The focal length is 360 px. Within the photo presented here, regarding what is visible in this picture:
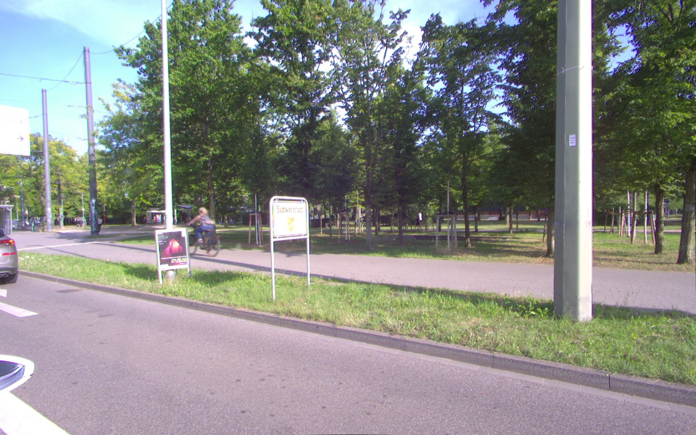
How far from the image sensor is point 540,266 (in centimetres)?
871

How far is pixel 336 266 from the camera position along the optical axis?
9508mm

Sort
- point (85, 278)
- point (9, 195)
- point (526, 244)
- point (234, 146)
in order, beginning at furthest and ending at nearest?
1. point (9, 195)
2. point (234, 146)
3. point (526, 244)
4. point (85, 278)

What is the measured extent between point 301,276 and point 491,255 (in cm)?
630

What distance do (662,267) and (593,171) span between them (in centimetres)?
598

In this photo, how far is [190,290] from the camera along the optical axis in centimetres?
719

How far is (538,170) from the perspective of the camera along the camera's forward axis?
9542 millimetres

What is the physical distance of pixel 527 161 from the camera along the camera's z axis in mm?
10295

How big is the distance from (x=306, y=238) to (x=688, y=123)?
26.0ft

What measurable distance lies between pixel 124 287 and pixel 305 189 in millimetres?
7741

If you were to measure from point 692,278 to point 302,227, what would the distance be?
760cm

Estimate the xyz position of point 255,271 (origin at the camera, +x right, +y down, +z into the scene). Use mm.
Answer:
(-2366, 1171, 9090)

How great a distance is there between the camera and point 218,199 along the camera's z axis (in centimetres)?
2018

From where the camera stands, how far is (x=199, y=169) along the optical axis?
56.0ft

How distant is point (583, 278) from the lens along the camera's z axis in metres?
4.56

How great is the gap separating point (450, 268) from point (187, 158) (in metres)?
15.2

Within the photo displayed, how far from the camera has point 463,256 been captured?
10.9 meters

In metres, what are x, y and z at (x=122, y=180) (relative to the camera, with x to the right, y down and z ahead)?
(-15.29, -2.83, 24.07)

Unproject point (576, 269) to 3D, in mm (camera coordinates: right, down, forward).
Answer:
(2943, 562, 4592)

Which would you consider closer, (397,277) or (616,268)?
(397,277)

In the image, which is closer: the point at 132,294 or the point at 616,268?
the point at 132,294

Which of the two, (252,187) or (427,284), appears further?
(252,187)

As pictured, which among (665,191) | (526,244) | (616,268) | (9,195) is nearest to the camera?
(616,268)
